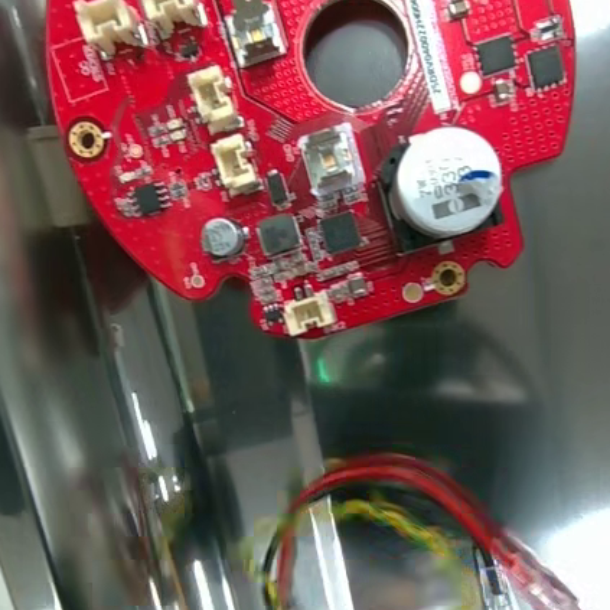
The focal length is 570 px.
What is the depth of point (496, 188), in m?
0.085
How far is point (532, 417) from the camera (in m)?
0.114
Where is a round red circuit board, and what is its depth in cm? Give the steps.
Pixel: (309, 116)
Edge pixels: (59, 126), (567, 126)
Size in the image = 567 - 59 = 508 px
True size ~ 8.9 cm
Depth = focal length * true size / size in the image = 570 * 8.9 / 508 = 10.0 cm
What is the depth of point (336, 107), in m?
0.097
